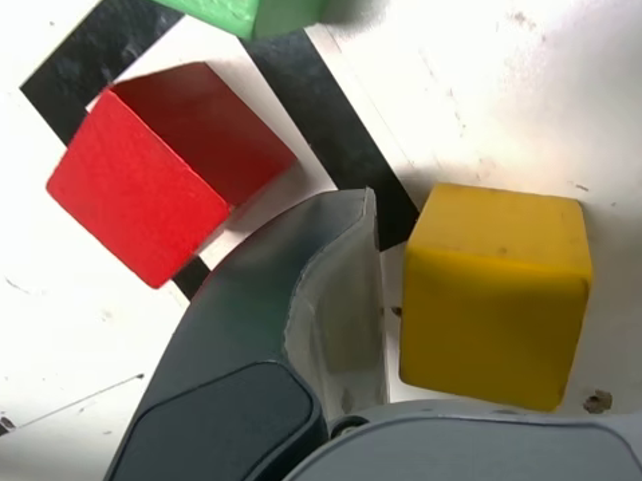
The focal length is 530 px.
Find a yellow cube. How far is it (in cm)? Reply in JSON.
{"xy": [495, 298], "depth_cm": 11.3}
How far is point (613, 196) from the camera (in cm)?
13.8
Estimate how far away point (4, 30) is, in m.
0.17
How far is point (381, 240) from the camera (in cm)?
16.4
